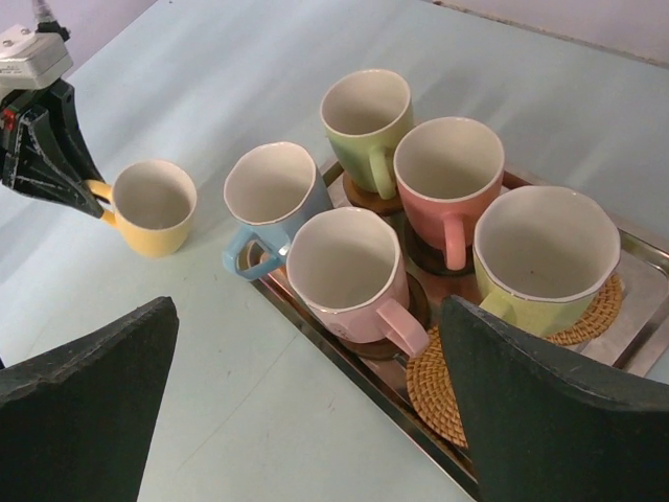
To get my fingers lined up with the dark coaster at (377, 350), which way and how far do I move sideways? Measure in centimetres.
6.0 cm to the right.
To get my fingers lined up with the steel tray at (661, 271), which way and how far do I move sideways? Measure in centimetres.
28.8 cm to the right.
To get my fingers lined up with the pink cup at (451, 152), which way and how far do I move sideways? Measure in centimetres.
11.8 cm to the right.
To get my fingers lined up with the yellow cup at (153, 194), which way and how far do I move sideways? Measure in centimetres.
16.2 cm to the left.
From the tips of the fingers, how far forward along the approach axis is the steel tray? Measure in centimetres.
Around 13.8 cm.
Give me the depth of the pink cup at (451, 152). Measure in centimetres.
Around 37.3 cm.
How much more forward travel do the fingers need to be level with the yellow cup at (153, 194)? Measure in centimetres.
Around 26.1 cm.
